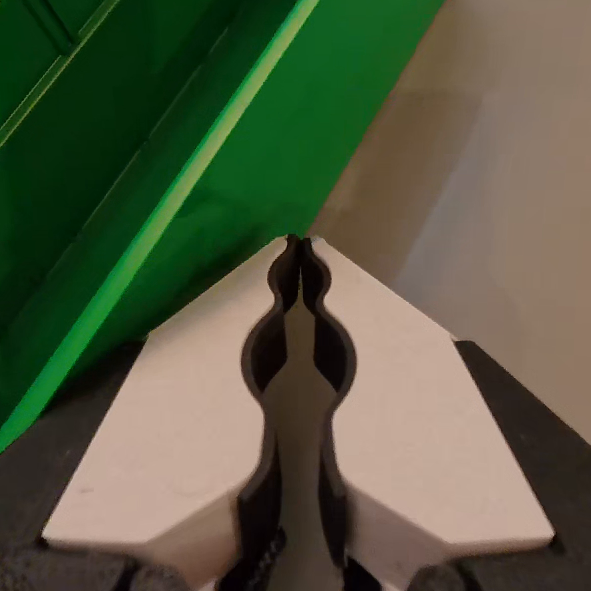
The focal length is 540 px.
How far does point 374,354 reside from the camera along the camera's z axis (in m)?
0.093

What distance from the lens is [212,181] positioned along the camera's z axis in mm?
104

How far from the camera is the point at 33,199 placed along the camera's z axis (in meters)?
0.181

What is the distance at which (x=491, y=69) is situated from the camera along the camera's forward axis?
0.212m

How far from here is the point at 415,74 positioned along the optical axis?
216 mm

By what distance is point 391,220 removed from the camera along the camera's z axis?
7.74 inches
